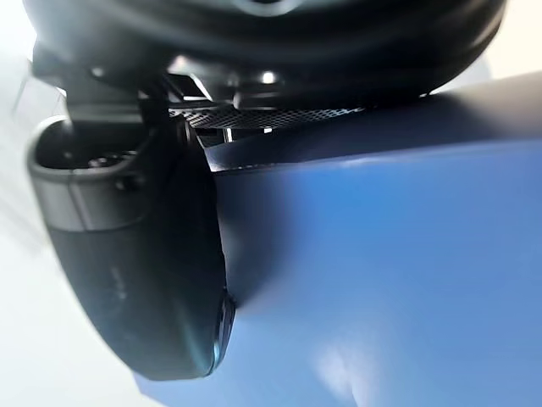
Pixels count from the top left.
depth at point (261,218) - 7.3 cm
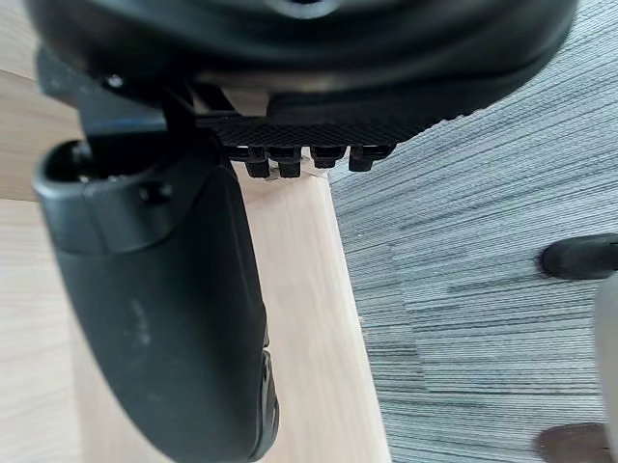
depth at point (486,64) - 5.2 cm
